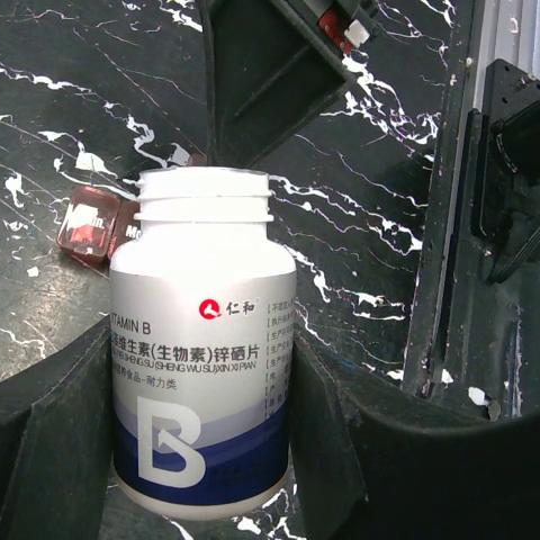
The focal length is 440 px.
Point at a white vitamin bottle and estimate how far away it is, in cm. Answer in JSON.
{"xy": [205, 287], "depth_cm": 9.8}
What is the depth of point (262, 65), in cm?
18.2
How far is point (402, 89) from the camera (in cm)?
38.6
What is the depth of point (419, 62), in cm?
40.1
